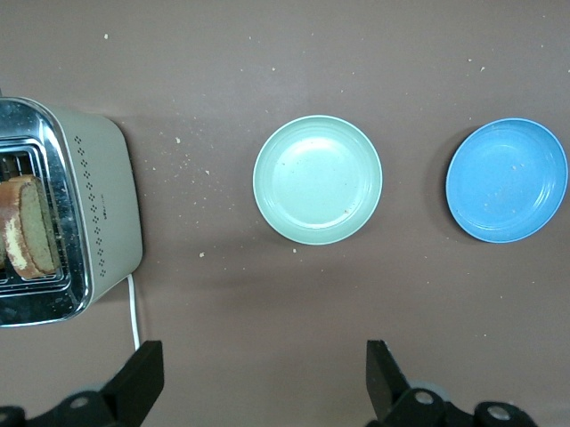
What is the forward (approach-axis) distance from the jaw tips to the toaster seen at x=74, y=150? Approximately 22.2 cm.
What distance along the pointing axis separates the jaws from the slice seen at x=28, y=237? Approximately 17.3 cm.
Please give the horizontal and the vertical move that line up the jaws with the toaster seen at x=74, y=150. Left: 22.4 cm, up: 11.6 cm.
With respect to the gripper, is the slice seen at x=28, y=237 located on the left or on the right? Left.
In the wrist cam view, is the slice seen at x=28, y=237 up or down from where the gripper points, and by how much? Up: 2.7 cm.
